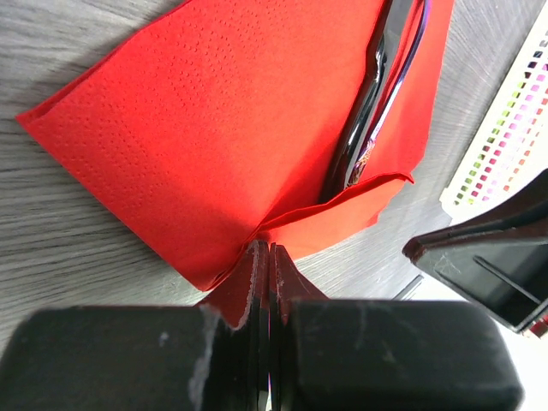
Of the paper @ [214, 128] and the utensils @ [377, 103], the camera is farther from the utensils.
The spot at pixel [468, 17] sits 21.6cm from the camera.
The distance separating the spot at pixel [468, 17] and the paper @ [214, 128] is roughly 20.9cm.
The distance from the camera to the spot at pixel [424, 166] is 30.8cm.
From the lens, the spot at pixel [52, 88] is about 6.7cm away.
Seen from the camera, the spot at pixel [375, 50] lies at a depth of 14.3cm.
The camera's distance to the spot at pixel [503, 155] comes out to 37.9cm.
